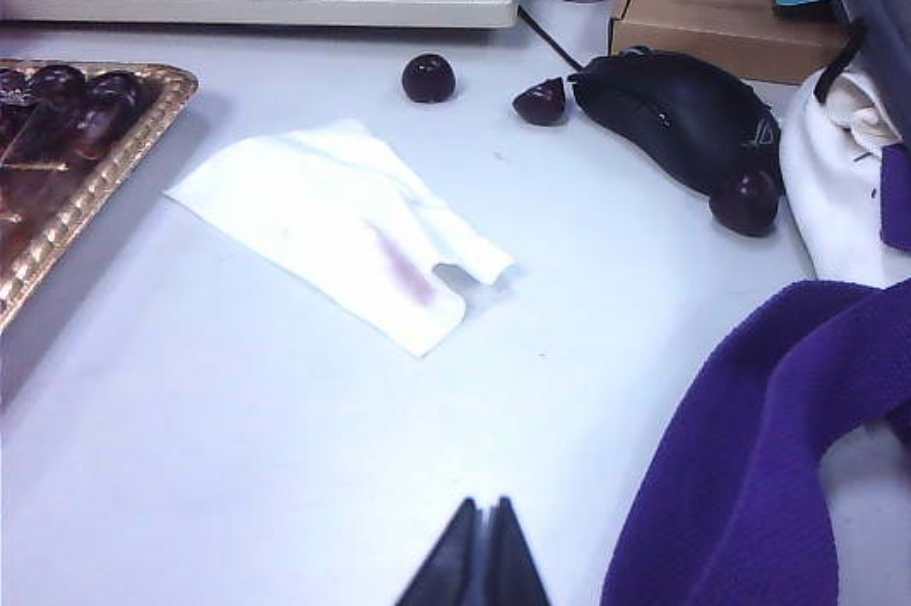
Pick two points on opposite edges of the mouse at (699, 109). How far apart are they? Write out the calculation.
Real size ≈ 5.7 cm
Endpoints: (659, 164), (727, 72)
Size in the image = √((727 - 659)² + (164 - 72)²) = 114 px
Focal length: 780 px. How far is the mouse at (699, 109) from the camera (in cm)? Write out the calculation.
Distance = focal length × real size / size in the image = 780 × 5.7 / 114 = 39.0 cm
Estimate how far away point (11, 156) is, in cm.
34.8
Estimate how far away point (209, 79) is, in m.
0.43
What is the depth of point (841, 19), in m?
0.33
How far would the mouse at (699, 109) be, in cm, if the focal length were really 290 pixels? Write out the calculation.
Distance = focal length × real size / size in the image = 290 × 5.7 / 114 = 14.5 cm
